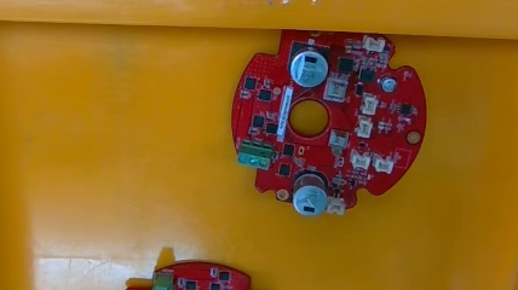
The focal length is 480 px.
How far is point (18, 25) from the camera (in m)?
0.22
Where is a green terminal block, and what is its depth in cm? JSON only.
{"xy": [248, 154], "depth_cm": 22.6}
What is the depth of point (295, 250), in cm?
26.0
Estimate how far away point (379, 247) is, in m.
0.26
